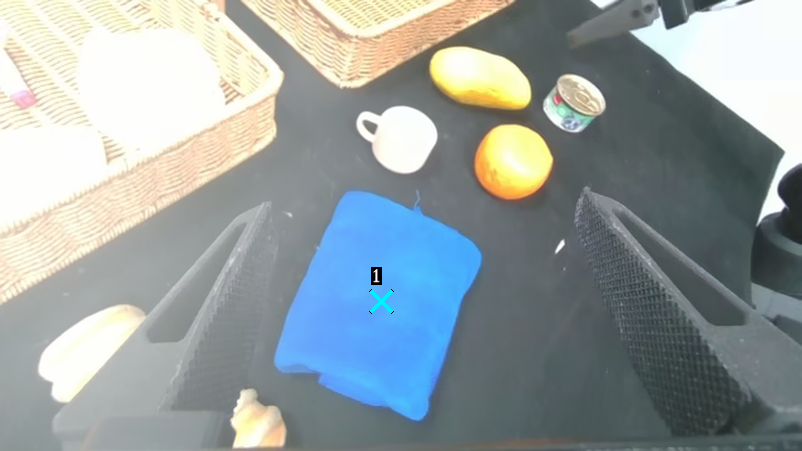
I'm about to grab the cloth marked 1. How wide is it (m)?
roughly 0.115 m
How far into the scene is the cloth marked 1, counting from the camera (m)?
roughly 0.287 m
